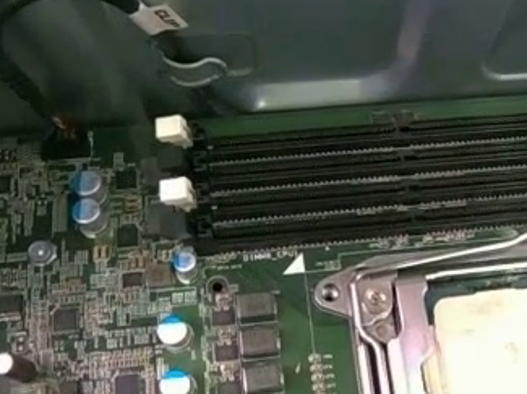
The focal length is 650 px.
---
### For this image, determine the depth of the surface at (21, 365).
Approximately 17.5cm

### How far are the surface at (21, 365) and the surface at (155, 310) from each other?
Approximately 3.7cm

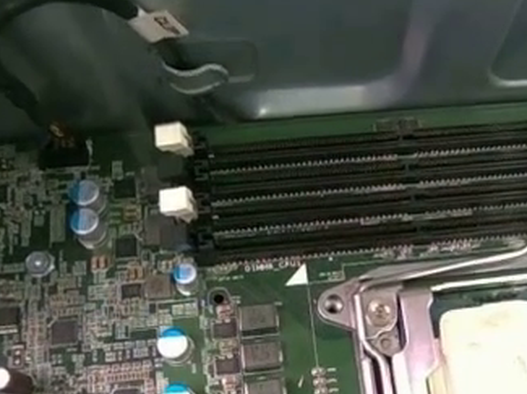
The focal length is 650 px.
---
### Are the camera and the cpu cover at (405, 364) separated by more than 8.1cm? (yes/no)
Yes

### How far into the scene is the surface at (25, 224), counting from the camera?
Approximately 19.6cm

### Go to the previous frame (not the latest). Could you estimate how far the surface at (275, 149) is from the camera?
Approximately 20.1cm

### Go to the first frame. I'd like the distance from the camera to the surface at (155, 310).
Approximately 18.6cm

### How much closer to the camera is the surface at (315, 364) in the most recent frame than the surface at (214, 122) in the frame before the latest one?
3.5cm

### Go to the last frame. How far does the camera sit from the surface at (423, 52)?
Approximately 18.8cm

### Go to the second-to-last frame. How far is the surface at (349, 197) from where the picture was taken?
Approximately 19.6cm

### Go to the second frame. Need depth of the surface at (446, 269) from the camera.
Approximately 18.2cm

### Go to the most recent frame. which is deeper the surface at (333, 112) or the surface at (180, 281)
The surface at (333, 112)

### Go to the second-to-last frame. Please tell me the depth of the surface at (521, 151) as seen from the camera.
Approximately 19.8cm

